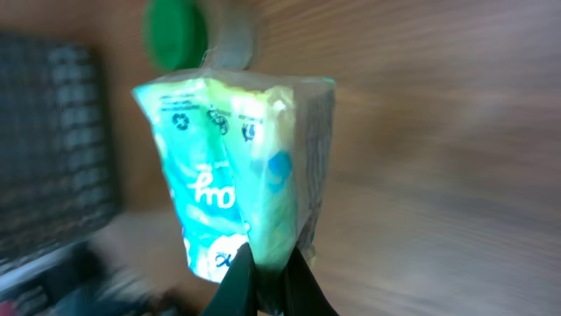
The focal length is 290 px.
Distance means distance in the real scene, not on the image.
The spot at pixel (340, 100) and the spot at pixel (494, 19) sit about 11.0 centimeters from each other.
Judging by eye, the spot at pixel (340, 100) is 23.9 centimeters from the camera.
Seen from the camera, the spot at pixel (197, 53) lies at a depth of 23.1 centimeters.
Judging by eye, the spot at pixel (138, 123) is 46.8 centimeters from the camera.
